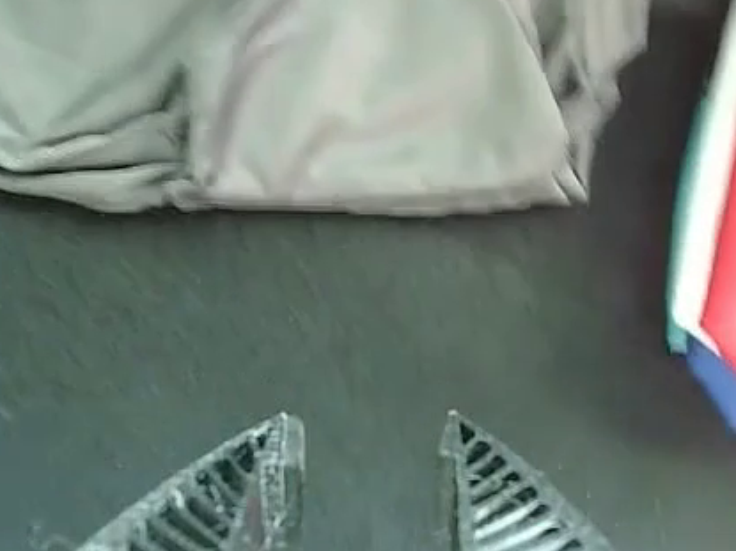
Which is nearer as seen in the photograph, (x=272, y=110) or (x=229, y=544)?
(x=229, y=544)

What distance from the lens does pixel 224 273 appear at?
0.959 feet

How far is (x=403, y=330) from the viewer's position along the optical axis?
297 millimetres

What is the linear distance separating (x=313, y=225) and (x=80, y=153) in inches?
3.37

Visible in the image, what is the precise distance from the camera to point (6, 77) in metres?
0.285

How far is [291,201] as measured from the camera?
11.68 inches

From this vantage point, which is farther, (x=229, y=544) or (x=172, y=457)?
(x=172, y=457)

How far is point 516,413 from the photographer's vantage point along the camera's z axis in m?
0.299

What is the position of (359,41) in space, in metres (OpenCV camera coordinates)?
(-0.003, -0.087, 0.305)

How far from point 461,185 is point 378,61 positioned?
5.6 centimetres

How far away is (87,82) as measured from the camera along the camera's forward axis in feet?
0.951

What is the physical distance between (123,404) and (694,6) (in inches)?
10.46

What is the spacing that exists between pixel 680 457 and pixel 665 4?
0.176 meters

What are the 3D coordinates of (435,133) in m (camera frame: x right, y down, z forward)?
(0.025, -0.052, 0.302)

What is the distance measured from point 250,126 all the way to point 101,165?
2.18 inches

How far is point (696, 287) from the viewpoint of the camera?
26.8 centimetres

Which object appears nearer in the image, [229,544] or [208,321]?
[229,544]

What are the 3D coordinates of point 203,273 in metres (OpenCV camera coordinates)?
(-0.060, -0.001, 0.291)

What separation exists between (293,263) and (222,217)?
3.1cm

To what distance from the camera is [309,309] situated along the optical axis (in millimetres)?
294

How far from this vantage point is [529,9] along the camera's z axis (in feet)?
1.031
